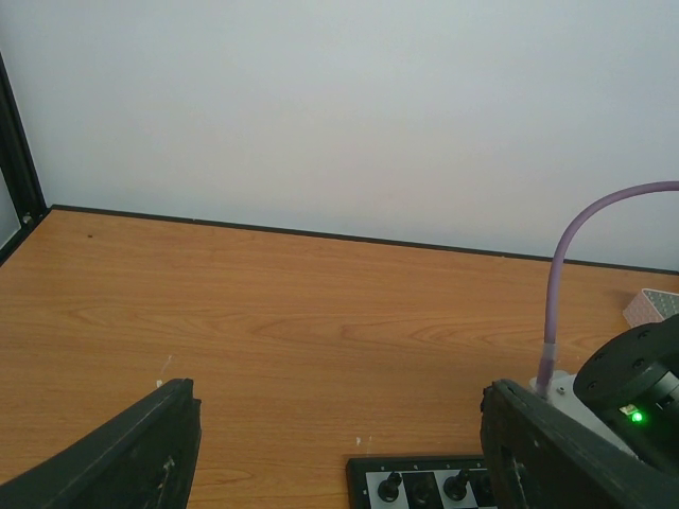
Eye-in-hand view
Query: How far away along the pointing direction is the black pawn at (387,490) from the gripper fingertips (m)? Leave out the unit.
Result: 0.16
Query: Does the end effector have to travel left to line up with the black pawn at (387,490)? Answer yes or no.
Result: no
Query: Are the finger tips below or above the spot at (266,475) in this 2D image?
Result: above
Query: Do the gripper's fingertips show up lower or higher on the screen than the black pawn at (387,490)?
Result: higher
